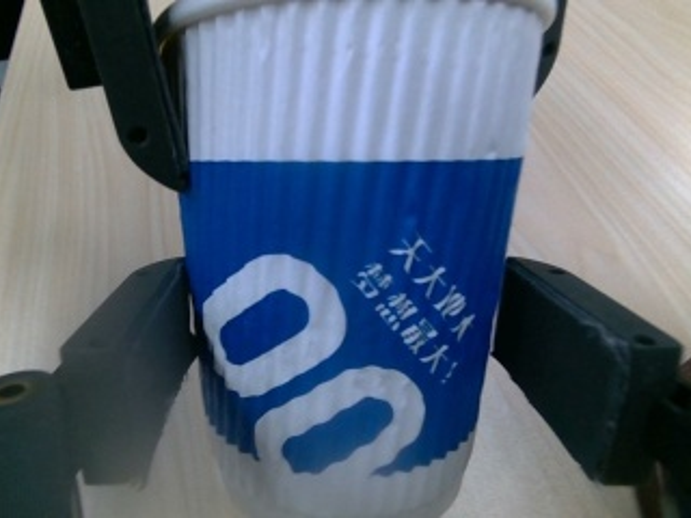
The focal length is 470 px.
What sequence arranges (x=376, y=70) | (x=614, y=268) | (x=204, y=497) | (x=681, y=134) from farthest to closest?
(x=681, y=134), (x=614, y=268), (x=204, y=497), (x=376, y=70)

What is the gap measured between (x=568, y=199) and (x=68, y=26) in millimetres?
199

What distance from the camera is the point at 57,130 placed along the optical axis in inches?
9.01

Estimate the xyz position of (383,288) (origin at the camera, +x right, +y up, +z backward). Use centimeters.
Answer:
(0.5, -0.4, -6.1)

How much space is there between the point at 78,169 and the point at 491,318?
209 mm

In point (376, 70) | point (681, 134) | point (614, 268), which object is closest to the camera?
point (376, 70)

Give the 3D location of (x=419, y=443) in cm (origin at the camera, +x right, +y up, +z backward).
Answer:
(1.1, -2.8, -7.1)

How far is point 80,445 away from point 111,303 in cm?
2.2

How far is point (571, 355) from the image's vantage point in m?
0.07

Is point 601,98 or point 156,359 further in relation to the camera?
point 601,98

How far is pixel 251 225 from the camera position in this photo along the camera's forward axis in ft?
0.20

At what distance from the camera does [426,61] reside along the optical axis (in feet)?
0.17

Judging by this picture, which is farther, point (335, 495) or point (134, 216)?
point (134, 216)

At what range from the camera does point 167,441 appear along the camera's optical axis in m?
0.14

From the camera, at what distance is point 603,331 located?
0.225 ft

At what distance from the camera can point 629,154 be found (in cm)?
23.3

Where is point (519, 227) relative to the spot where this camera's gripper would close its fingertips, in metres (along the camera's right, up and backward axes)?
(0.073, 0.019, -0.089)

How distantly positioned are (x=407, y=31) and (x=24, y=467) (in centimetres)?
6.1

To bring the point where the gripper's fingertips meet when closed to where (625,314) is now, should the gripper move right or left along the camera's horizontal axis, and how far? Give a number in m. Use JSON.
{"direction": "right", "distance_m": 0.043}

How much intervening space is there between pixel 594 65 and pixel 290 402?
0.29 meters

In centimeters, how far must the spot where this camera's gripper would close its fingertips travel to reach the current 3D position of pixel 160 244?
10.5

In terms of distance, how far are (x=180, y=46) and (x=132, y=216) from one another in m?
0.15

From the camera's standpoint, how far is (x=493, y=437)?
0.489 feet

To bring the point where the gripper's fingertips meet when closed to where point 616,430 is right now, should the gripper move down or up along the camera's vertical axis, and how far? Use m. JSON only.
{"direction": "down", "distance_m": 0.017}

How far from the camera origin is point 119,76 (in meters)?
0.07

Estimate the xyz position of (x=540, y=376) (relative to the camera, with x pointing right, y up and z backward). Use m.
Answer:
(0.033, -0.020, -0.082)

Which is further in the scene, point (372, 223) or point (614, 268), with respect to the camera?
point (614, 268)
